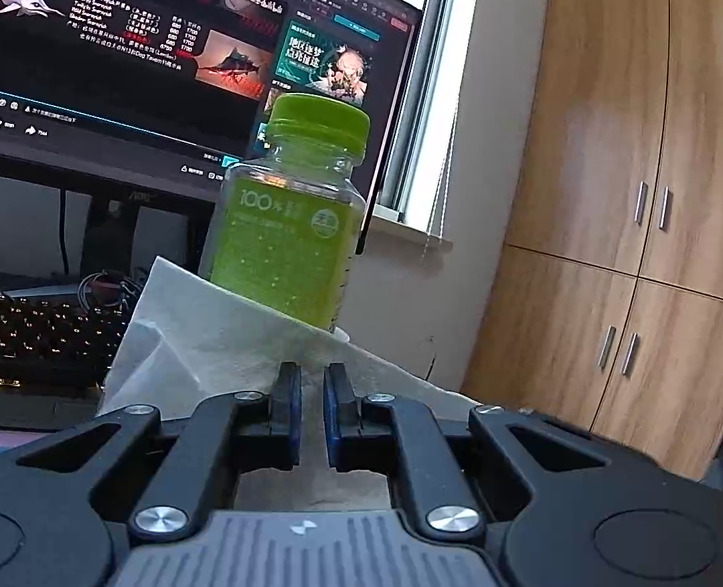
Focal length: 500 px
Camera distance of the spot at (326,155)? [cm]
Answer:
17.2 centimetres
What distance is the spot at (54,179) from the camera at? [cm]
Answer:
40.2 centimetres
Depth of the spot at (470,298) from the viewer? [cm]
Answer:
130.1 centimetres
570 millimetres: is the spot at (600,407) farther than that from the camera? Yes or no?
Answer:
Yes
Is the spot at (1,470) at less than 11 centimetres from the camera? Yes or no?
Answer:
Yes
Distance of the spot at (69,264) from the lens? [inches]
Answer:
20.8 inches
